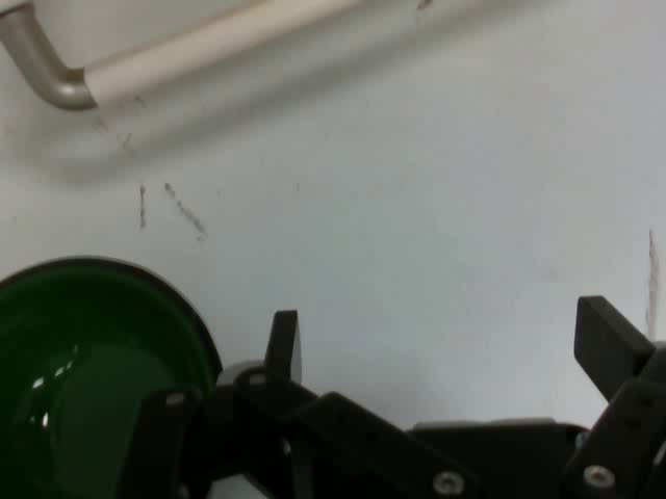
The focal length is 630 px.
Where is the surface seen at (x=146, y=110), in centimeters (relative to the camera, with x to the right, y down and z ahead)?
(-10.5, -7.7, 35.4)

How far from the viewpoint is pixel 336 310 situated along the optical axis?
1.096ft

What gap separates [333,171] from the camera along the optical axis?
0.345 meters

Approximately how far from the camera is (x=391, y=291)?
0.334 m

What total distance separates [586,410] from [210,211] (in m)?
0.222

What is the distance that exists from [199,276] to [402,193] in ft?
0.389

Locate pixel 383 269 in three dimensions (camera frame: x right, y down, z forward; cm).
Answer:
(2.7, 1.1, 33.6)

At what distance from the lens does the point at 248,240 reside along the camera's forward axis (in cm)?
34.1

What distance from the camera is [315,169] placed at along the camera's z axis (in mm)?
345

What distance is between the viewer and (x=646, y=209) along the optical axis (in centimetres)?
33.6

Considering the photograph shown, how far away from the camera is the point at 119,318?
318 mm

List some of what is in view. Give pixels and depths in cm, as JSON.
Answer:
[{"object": "bowl", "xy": [88, 379], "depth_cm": 32.3}]

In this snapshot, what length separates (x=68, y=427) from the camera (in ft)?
1.050

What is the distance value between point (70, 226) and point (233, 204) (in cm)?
9.0

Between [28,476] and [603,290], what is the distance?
1.003 feet
